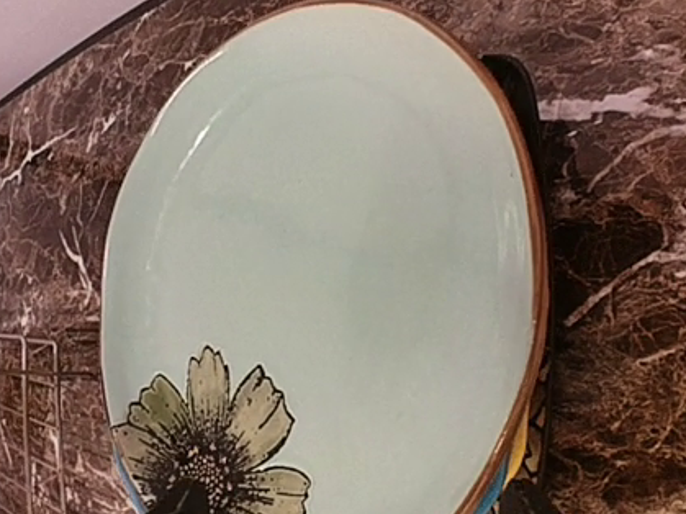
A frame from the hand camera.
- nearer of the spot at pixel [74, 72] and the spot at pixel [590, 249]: the spot at pixel [590, 249]
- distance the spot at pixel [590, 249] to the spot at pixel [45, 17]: 49.7 cm
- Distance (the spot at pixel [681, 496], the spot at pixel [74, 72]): 52.2 cm
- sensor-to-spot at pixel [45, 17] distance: 43.9 cm
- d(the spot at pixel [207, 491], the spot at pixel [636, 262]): 17.1 cm
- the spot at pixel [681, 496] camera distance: 15.1 cm
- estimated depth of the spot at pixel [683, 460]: 15.3 cm
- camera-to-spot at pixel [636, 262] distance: 17.2 cm
